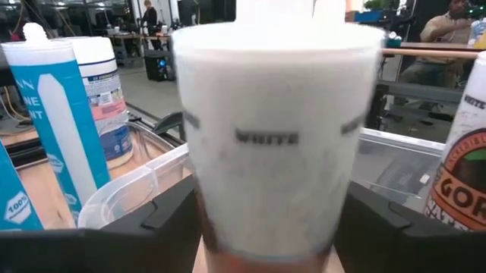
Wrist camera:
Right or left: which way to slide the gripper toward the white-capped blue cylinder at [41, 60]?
left
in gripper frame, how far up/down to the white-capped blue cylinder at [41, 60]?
up 5 cm
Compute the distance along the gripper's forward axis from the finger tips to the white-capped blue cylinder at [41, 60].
11 cm
